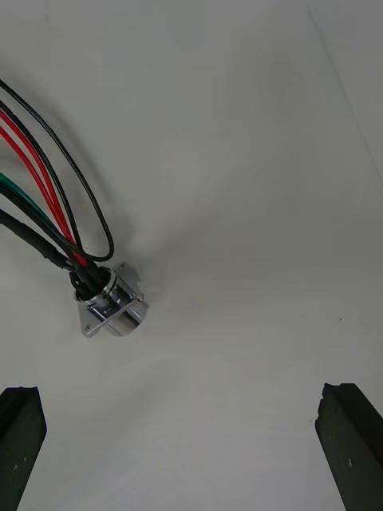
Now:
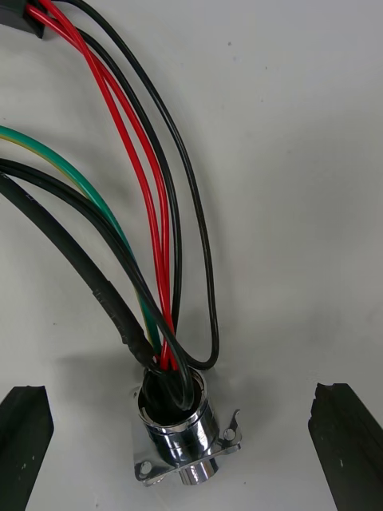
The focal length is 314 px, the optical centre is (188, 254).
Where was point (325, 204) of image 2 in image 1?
[163, 135]
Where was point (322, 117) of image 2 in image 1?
[139, 71]
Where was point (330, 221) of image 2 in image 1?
[171, 146]
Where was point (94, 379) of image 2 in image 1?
[51, 299]
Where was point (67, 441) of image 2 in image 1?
[49, 343]
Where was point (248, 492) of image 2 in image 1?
[180, 343]
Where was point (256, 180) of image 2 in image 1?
[107, 132]
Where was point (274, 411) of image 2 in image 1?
[178, 286]
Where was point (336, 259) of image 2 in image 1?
[184, 172]
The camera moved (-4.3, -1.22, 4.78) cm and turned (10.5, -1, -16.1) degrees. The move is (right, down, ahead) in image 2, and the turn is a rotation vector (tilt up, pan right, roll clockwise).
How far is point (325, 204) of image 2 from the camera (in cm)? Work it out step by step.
Match in image 1: (163, 135)
Lens distortion: small
Corrected for the turn = (163, 135) rotated by (-10.5, 1, 16.1) degrees = (194, 195)
Shift in x = 194 − 325 = -131 px
Pixels from centre = 194 − 188 = 6 px
Depth = (focal length × move right − pixels from centre × move ahead) / shift = (314 × (-4.3) − 6 × 4.78) / (-131) = (-1350.2 − 28.68) / (-131) = -1378.88 / (-131) = 10.5 cm
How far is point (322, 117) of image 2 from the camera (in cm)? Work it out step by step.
Match in image 1: (139, 71)
Lens distortion: small
Corrected for the turn = (139, 71) rotated by (-10.5, 1, 16.1) degrees = (189, 136)
Shift in x = 189 − 322 = -133 px
Pixels from centre = 189 − 188 = 1 px
Depth = (focal length × move right − pixels from centre × move ahead) / shift = (314 × (-4.3) − 1 × 4.78) / (-133) = (-1350.2 − 4.78) / (-133) = -1354.98 / (-133) = 10.2 cm
